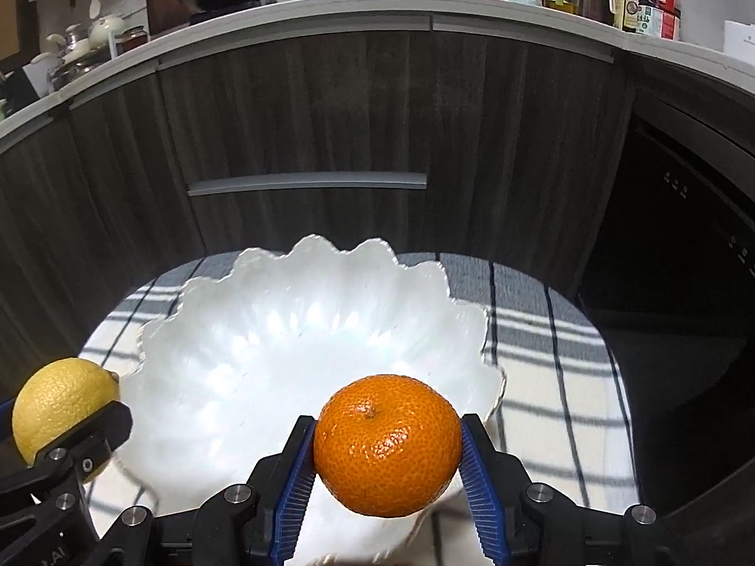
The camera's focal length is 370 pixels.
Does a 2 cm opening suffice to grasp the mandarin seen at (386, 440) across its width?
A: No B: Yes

A

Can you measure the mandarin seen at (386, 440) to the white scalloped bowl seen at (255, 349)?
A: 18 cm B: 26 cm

B

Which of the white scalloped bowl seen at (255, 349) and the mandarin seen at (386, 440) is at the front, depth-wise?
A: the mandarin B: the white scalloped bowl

A

